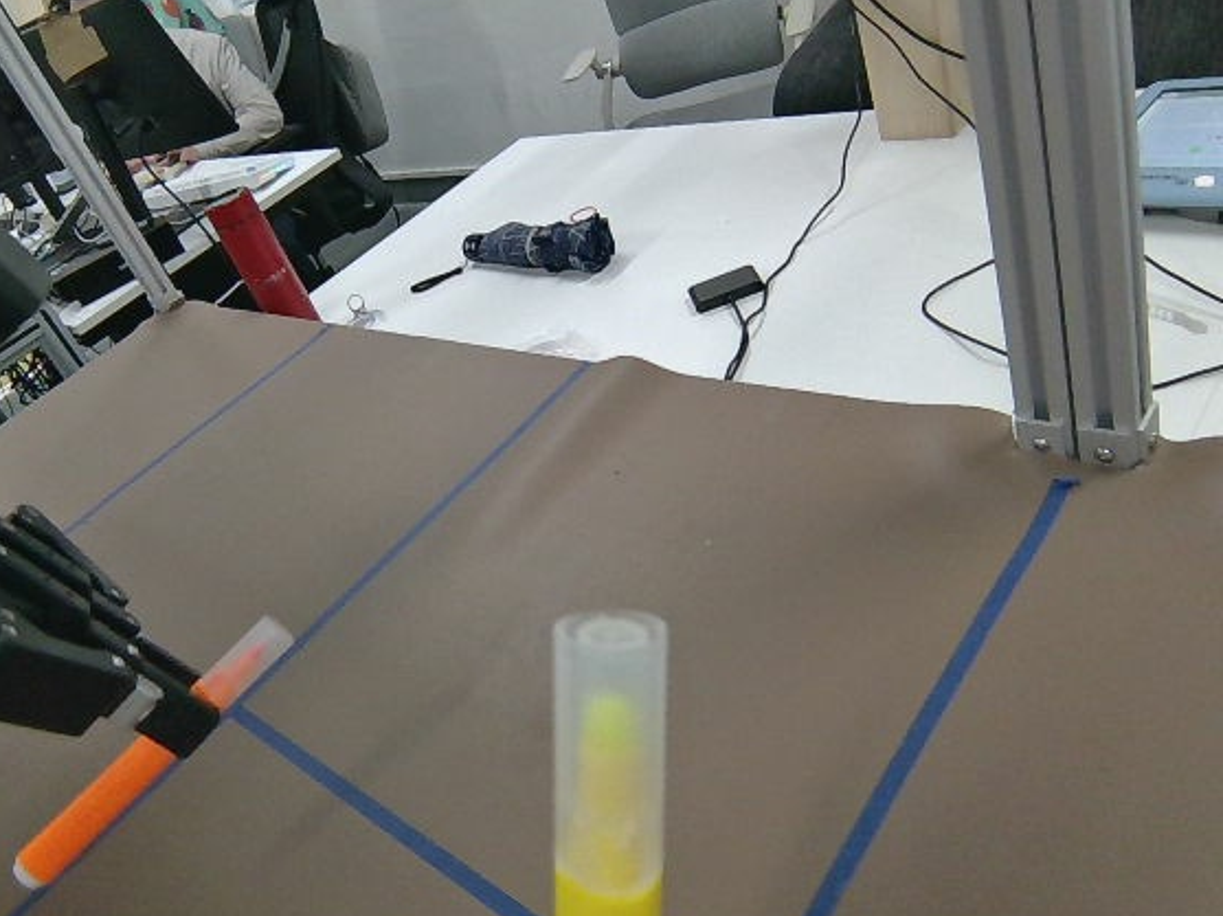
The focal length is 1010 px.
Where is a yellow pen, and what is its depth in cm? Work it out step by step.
Pixel: (611, 655)
Endpoints: (556, 792), (662, 792)
Apparent size = 662 - 556 = 106 px
True size ≈ 1.5 cm
Distance from the camera = focal length * true size / apparent size = 1010 * 1.5 / 106 = 14.3 cm
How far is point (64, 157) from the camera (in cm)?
128.9
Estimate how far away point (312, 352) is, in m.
1.107
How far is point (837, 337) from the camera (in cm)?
94.6
